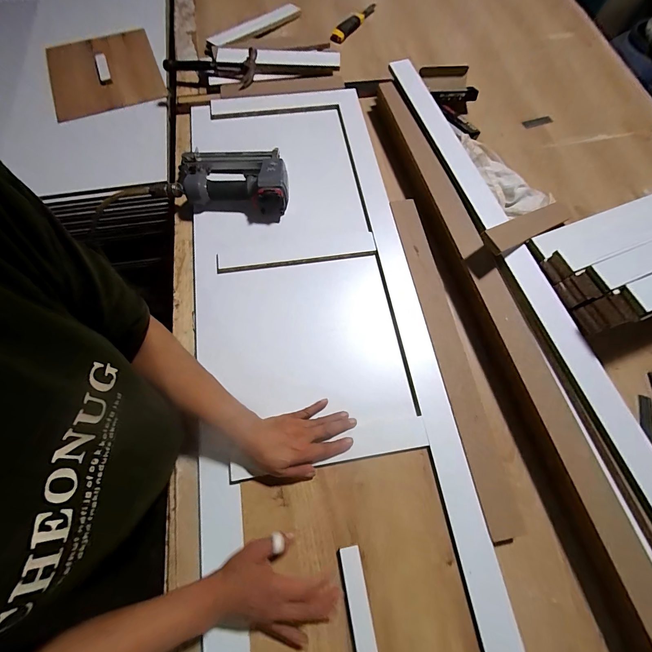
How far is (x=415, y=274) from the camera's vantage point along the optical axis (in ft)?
1.89

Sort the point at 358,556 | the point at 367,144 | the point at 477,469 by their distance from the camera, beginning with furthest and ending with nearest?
the point at 367,144, the point at 477,469, the point at 358,556

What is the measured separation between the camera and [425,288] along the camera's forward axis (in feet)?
1.83

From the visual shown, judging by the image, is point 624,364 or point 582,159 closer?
point 624,364

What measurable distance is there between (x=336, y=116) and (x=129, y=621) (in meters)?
0.94

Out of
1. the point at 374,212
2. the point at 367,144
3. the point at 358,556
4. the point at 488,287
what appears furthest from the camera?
the point at 367,144

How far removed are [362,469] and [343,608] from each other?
0.547 ft

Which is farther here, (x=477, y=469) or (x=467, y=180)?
(x=467, y=180)

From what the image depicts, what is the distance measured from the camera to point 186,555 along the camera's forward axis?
1.420 ft

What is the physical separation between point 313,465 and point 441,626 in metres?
0.26

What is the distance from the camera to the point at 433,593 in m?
0.41

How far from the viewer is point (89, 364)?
0.24m

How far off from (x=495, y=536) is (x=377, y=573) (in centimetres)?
17.6

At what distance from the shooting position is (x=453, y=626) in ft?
1.31

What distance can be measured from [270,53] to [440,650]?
3.809 feet

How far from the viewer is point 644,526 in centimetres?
41.4

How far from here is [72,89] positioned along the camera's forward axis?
2.735ft

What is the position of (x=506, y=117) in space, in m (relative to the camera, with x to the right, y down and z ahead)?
(0.460, -0.532, 0.783)

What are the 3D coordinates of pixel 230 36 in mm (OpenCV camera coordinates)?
(-264, -803, 849)

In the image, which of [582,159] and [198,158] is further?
[582,159]

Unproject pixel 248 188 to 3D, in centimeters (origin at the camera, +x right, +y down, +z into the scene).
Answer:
(-15.6, -27.6, 61.6)

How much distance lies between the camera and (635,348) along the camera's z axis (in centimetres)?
55.4

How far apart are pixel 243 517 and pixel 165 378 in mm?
231
